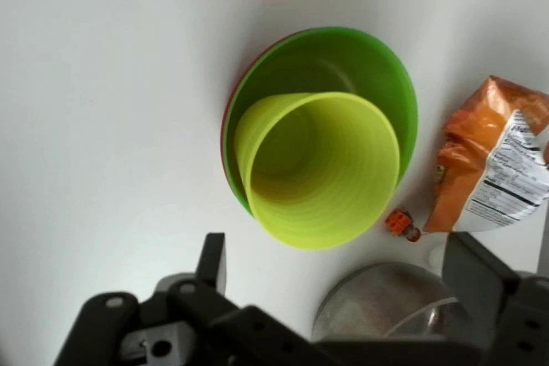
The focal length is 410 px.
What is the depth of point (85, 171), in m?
0.255
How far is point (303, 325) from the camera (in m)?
0.371
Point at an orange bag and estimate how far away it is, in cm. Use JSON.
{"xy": [514, 128], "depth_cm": 27.8}
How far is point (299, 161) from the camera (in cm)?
29.5
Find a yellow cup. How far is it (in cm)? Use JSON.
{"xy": [317, 150], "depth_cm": 28.2}
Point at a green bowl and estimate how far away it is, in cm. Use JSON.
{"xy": [332, 59], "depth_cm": 26.0}
